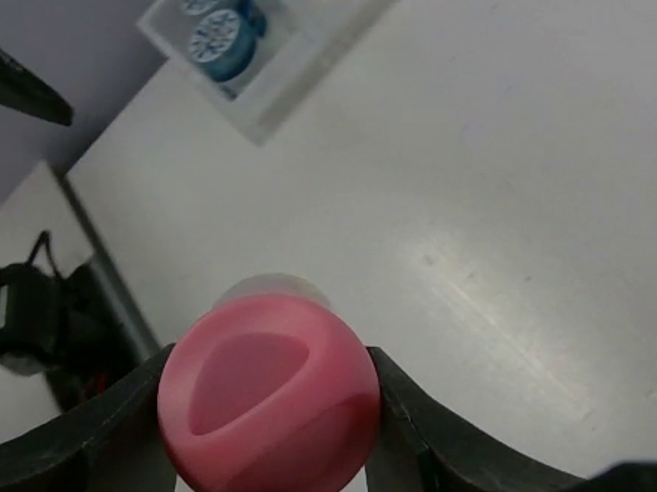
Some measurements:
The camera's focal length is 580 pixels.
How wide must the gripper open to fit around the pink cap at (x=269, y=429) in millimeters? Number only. 39
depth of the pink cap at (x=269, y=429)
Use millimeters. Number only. 98
